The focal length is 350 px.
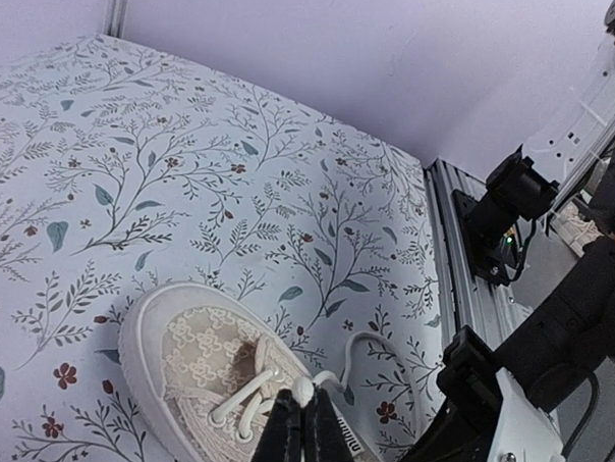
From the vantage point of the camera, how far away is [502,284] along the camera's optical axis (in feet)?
1.353

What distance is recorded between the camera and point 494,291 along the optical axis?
40.2 centimetres

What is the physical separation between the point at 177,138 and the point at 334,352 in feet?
0.967

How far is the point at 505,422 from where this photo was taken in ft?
0.385

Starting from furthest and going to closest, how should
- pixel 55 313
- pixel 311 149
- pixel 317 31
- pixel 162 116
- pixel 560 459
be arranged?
pixel 317 31 > pixel 311 149 > pixel 162 116 > pixel 55 313 > pixel 560 459

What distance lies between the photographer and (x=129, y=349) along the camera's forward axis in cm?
16.3

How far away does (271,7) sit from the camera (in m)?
0.522

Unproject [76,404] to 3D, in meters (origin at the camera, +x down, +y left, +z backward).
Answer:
(0.105, 0.139, -0.160)

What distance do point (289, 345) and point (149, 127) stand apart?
302 mm

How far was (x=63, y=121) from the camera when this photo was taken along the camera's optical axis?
0.327 m

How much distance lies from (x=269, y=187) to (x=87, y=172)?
0.195 meters

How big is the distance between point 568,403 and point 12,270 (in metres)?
0.573

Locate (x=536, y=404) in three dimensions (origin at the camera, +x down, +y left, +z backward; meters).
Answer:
(0.097, -0.128, -0.149)

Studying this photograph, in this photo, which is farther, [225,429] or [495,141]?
[495,141]

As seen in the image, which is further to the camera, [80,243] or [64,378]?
[80,243]

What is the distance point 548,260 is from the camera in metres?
0.542

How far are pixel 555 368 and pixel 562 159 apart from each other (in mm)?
299

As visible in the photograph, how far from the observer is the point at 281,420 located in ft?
0.245

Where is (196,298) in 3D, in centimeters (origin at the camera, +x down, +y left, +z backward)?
(3.9, 6.5, -19.2)

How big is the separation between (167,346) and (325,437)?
127mm

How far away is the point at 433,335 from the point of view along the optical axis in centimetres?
31.3

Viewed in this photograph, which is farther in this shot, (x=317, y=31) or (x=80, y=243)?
(x=317, y=31)

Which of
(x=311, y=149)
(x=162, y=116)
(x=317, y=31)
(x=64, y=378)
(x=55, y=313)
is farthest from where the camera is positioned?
(x=317, y=31)
